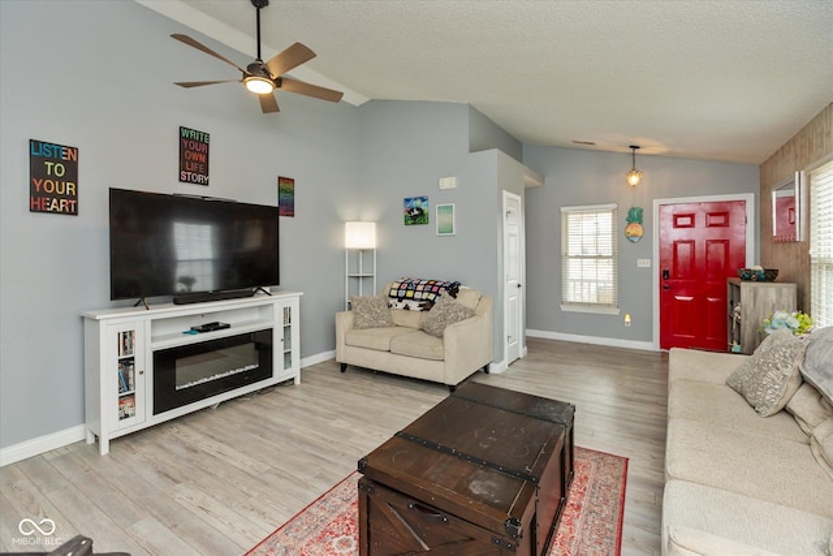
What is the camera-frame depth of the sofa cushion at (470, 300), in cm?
428.1
